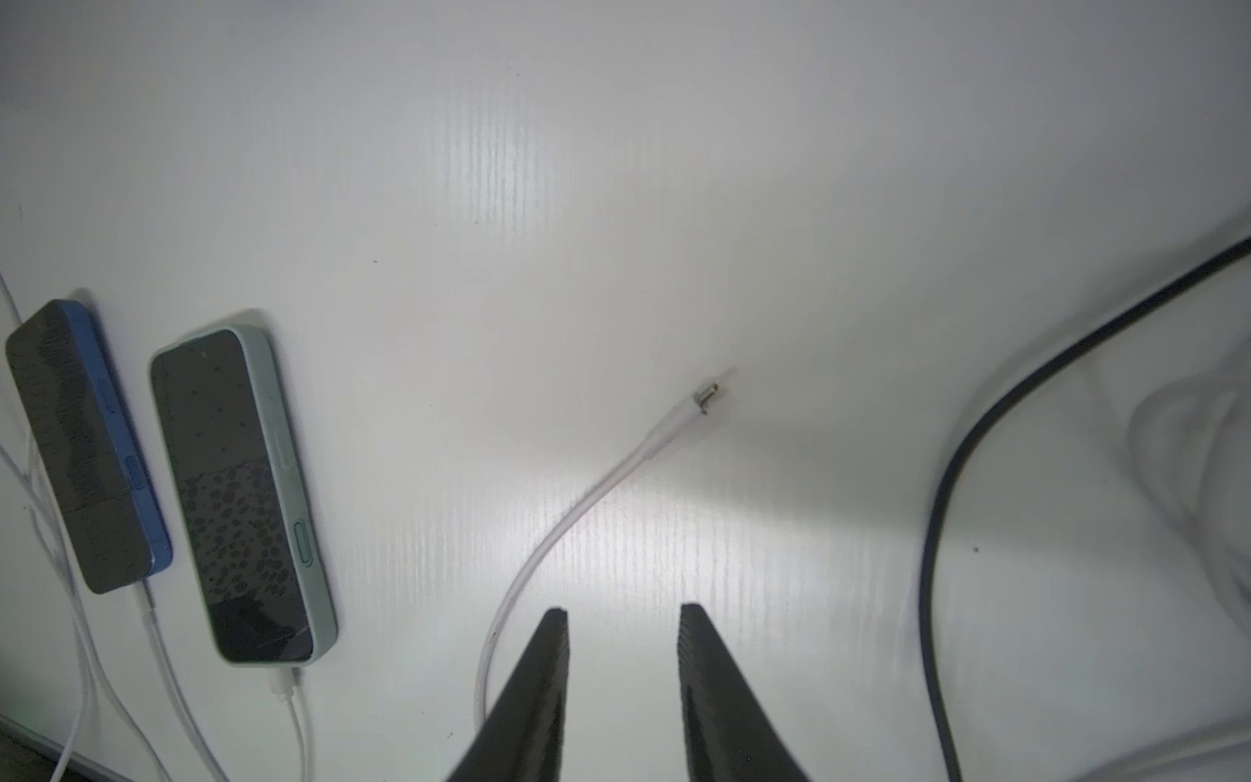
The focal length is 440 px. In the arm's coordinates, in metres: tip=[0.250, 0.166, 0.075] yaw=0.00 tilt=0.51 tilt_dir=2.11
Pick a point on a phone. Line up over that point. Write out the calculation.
Phone: at (215, 376)
Spot straight below the gripper: (670, 533)
Offset right in the picture ≈ -0.210 m
Offset up in the picture ≈ 0.048 m
Picture right, in the arm's axes = (cos(yaw), sin(yaw)) = (cos(0.00), sin(0.00)) = (1.000, 0.000)
Picture up, in the arm's axes = (-sin(yaw), cos(yaw)) = (0.000, 1.000)
Move = offset right × picture right + offset up × picture up = -0.210 × (1.000, 0.000) + 0.048 × (0.000, 1.000) = (-0.210, 0.048) m
Target = tip + move = (0.250, 0.166) + (-0.210, 0.048) = (0.040, 0.214) m
Length of the move = √((-0.210)² + 0.048²) = 0.215 m
Lined up already (within 0.02 m)? 0.215 ≥ 0.02, so no
